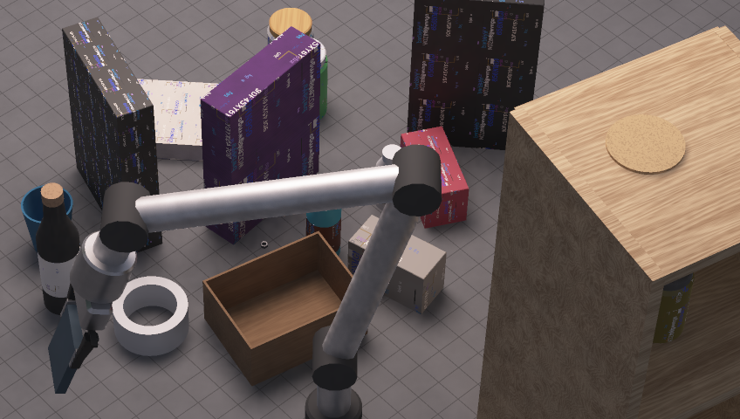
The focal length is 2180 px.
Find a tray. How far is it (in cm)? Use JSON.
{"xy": [65, 348], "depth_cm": 287.6}
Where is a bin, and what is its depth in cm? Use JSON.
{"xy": [276, 305], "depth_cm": 313.7}
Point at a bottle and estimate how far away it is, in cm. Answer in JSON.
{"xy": [56, 248], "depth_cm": 301.3}
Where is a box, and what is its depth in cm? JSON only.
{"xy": [109, 115], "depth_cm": 301.2}
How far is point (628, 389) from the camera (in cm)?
253.9
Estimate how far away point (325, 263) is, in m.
3.142
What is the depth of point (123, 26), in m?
3.520
